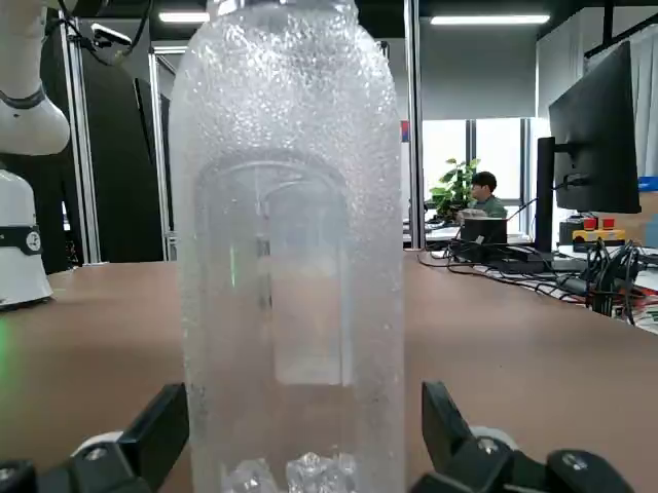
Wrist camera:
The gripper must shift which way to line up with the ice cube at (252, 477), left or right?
left
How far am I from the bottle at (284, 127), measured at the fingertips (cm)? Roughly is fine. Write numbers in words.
ten centimetres
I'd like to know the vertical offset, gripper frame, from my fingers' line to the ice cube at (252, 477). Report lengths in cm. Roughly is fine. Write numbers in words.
down two centimetres
